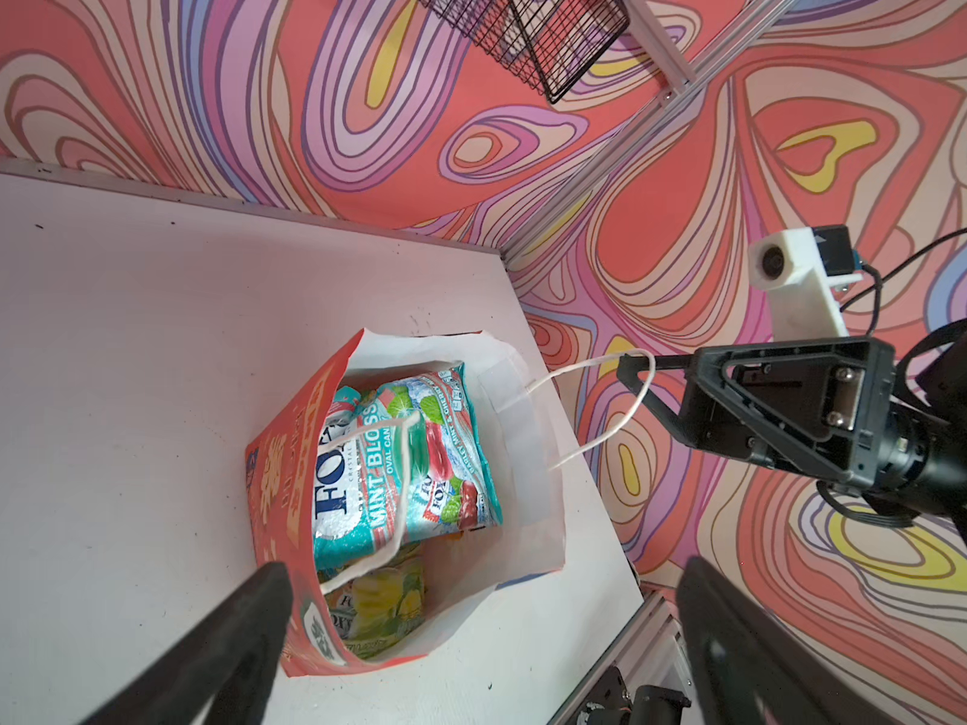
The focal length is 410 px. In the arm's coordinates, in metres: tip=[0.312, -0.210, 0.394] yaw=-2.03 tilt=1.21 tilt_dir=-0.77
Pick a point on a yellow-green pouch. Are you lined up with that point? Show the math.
Yellow-green pouch: pixel (384, 603)
Going straight down, the gripper lands at: (179, 654)
Error right in the image ≈ 0.113 m
Error up in the image ≈ 0.029 m
Image right, in the arm's axes = (cos(yaw), sin(yaw)) = (cos(-2.03), sin(-2.03)) = (-0.443, -0.896)
Image up, in the arm's axes = (-sin(yaw), cos(yaw)) = (0.896, -0.443)
Move = error right × image right + error up × image up = 0.113 × (-0.443, -0.896) + 0.029 × (0.896, -0.443) = (-0.024, -0.114) m
New position = tip + move = (0.312, -0.210) + (-0.024, -0.114) = (0.288, -0.324) m
Length of the move = √((-0.024)² + (-0.114)²) = 0.116 m
Lined up (within 0.02 m)? 0.116 ≥ 0.02, so no
